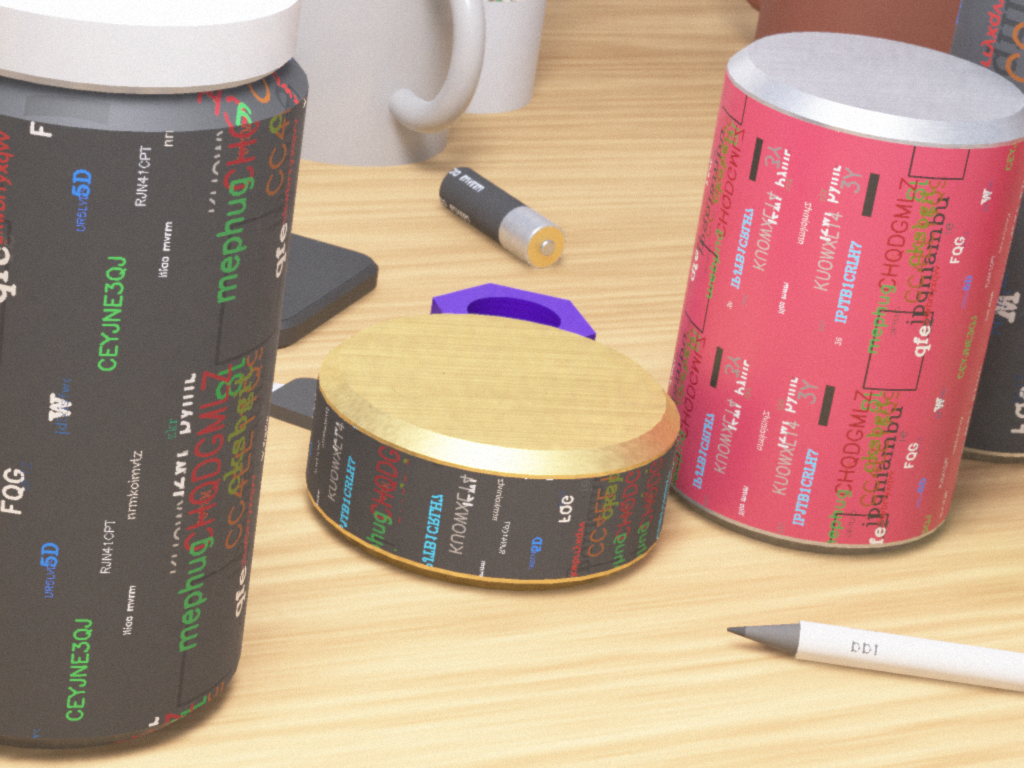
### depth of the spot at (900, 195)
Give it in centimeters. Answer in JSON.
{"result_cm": 60.1}

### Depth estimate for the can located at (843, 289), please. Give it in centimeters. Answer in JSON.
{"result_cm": 61.0}

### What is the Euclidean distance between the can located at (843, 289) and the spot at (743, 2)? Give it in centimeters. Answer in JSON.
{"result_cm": 52.5}

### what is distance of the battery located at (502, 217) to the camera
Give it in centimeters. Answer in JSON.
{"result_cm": 79.5}

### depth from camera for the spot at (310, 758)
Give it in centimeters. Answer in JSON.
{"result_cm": 52.3}

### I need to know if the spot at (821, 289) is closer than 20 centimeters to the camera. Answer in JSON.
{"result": false}

